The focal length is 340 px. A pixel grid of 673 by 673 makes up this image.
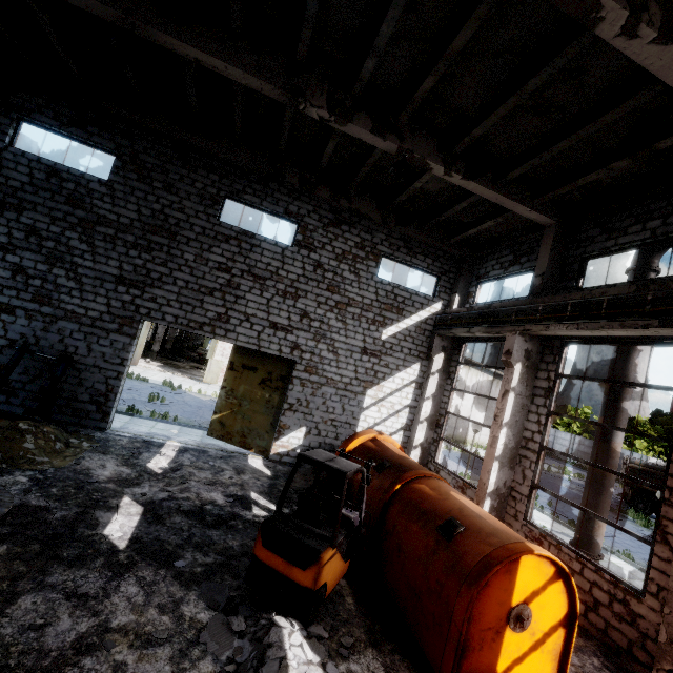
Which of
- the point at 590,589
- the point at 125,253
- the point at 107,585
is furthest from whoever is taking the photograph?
the point at 125,253

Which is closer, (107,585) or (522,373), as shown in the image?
(107,585)

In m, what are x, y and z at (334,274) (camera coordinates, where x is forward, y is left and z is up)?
(13.29, 0.06, 2.43)

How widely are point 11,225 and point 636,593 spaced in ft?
60.7

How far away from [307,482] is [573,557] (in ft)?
21.5

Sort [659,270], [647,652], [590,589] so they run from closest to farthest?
[647,652], [590,589], [659,270]

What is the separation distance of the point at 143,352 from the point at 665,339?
133 ft

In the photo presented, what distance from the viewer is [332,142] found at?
34.5 ft

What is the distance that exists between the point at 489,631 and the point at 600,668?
321 cm

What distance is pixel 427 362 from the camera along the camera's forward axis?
14398 millimetres

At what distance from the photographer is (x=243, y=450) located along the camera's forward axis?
1381cm

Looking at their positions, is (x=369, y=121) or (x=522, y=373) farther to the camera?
(x=522, y=373)

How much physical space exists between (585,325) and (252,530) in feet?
30.0

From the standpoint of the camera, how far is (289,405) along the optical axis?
12797 mm

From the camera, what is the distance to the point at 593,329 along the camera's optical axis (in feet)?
25.6

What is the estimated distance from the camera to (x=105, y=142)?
11.1 meters

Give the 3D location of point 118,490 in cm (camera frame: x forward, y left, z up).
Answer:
(806, 523, -369)

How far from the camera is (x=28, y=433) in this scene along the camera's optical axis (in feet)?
27.8

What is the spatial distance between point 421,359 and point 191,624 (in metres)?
11.5

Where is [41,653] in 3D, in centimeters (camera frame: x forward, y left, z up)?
(396, 347, -373)

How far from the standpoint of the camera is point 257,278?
12477 mm

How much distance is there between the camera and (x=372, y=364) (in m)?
13.7

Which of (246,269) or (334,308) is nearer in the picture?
(246,269)
